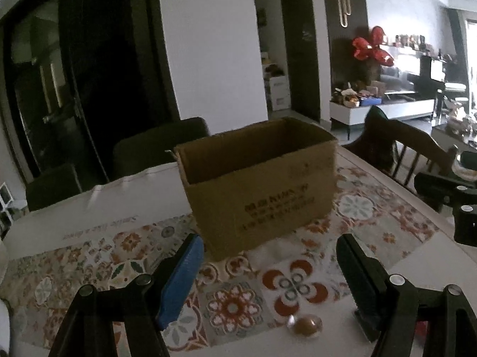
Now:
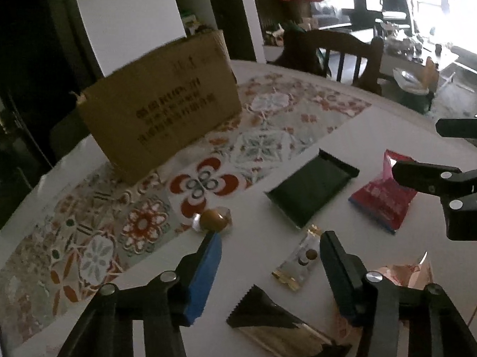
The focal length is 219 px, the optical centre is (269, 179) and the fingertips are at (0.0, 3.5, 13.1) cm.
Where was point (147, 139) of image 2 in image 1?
[247, 229]
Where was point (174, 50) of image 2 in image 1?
[295, 155]
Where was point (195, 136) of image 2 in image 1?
[287, 230]
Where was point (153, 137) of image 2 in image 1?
[252, 227]
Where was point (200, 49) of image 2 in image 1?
[317, 157]
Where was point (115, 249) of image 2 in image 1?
[199, 321]
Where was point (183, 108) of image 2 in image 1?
[286, 207]
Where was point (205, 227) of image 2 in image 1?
[298, 331]
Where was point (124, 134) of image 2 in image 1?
[228, 222]
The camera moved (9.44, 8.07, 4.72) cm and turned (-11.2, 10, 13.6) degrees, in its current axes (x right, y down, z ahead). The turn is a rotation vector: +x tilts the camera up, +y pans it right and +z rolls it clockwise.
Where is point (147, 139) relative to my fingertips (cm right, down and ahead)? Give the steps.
In image 1: (247, 229)
Lens distortion: too large to triangulate
Depth by eye ~ 26.9 cm
Right of the camera ~ -17.1 cm
Down from the camera ~ -5.7 cm
From the fingertips = (right, down, depth) - fingertips = (-17.1, -5.7, 26.9) - (0.0, 3.5, 13.1) = (-17.1, -9.2, 13.8) cm
Would closing now pinch that exact spot? no
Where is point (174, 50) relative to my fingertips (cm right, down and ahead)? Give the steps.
In image 1: (295, 155)
Lens distortion: too large to triangulate
Depth by eye ~ 22.9 cm
Right of the camera ~ -12.4 cm
Down from the camera ~ -16.9 cm
From the fingertips = (right, down, depth) - fingertips = (-12.4, -16.9, 22.9) - (0.0, 3.5, 13.1) = (-12.4, -20.4, 9.8) cm
Would closing now pinch that exact spot? no
